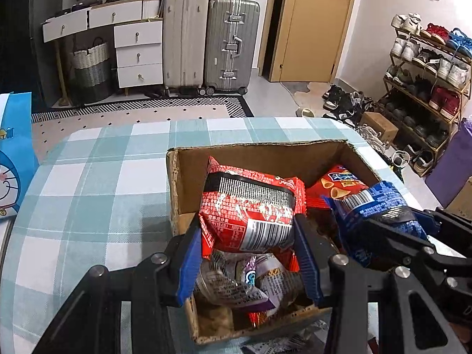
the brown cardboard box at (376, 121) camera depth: 1.30 meters
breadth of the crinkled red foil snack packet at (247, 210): 0.05 meters
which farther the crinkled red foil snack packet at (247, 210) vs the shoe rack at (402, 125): the shoe rack
